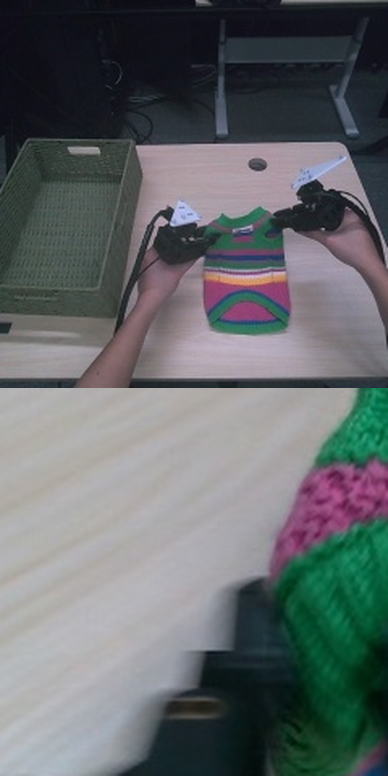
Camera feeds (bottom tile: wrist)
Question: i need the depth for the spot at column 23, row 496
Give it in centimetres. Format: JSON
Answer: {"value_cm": 25}

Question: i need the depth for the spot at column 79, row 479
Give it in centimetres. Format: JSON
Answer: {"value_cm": 25}

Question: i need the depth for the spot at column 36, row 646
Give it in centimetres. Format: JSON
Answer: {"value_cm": 20}

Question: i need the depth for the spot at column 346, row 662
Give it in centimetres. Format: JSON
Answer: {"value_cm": 9}

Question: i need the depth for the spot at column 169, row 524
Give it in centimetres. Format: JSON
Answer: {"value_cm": 23}

